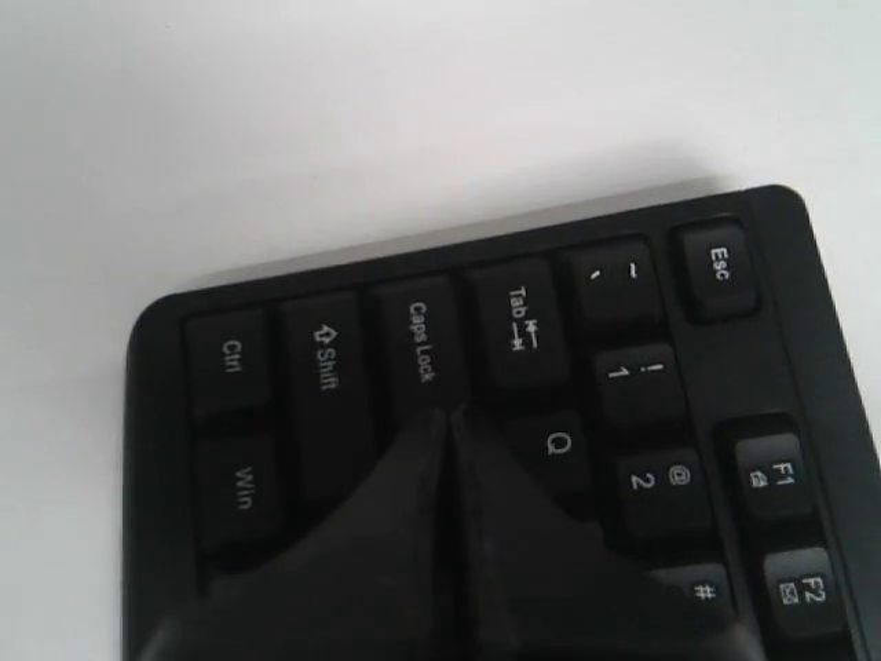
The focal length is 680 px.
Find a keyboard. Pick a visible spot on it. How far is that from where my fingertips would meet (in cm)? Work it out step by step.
Where the fingertips would meet: at (448, 493), depth: about 12.0 cm
Keyboard: at (653, 351), depth: about 12.6 cm
Ahead = object depth - fingertip depth = 12.6 - 12.0 = 0.6 cm
Right of the fingertips: about 3.8 cm
Down from the fingertips: about -2.5 cm
Total distance = sqrt(ahead^2 + right^2 + down^2) = sqrt(0.6^2 + 3.8^2 + (-2.5)^2) = 4.6 cm
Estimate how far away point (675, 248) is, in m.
0.130
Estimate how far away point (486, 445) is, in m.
0.099
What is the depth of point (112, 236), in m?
0.157
